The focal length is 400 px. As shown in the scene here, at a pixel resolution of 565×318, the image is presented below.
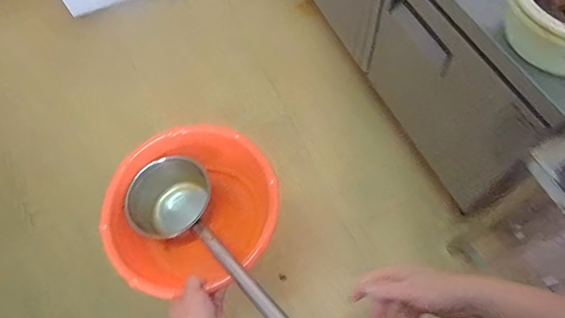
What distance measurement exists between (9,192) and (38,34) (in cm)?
78.6

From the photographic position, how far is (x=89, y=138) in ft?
5.92

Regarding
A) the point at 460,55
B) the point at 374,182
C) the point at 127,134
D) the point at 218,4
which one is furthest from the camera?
the point at 218,4

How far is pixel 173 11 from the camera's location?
2.04 metres

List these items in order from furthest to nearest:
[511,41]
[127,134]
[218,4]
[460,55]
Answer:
[218,4], [127,134], [460,55], [511,41]

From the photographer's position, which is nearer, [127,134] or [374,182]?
[374,182]

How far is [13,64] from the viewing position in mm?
1786

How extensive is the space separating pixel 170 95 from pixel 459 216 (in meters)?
1.37

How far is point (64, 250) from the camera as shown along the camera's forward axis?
1558 millimetres

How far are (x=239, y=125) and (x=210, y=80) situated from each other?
0.972 ft

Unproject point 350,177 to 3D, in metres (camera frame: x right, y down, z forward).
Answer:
(0.260, 0.069, 1.532)

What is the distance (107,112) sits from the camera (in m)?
1.86

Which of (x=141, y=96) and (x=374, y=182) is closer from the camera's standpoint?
(x=374, y=182)

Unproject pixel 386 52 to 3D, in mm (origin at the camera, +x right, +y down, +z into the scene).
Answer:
(350, -360, 1353)

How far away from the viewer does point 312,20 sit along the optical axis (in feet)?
6.16

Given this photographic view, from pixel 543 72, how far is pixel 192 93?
1.47 m

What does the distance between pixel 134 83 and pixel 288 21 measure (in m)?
0.80

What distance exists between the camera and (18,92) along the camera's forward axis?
174.4 centimetres

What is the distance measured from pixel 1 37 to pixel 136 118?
84.2cm

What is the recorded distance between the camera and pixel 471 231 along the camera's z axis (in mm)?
1323

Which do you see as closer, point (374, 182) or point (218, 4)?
point (374, 182)

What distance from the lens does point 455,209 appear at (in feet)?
4.49

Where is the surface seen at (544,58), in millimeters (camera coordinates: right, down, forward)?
(523, -200, 801)
